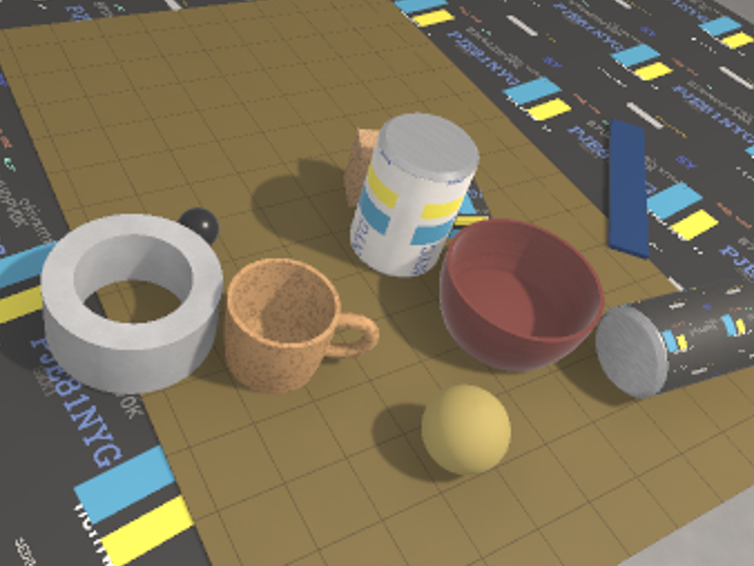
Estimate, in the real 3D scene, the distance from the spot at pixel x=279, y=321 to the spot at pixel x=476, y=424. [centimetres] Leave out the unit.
15.8
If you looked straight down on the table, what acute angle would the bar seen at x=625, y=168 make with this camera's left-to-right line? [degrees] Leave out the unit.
77
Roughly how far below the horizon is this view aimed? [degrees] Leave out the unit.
47
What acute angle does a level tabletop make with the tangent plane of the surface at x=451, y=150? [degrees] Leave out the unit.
0
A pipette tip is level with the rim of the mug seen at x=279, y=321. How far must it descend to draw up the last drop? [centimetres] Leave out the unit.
5.4
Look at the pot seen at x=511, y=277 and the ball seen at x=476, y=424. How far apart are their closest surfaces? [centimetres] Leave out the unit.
4.2
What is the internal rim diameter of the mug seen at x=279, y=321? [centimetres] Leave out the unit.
6.7
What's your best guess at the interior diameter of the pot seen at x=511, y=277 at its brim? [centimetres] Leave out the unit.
10.9
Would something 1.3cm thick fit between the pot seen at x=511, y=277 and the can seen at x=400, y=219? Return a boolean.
false
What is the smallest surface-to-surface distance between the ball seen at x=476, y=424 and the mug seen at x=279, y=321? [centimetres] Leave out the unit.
5.1
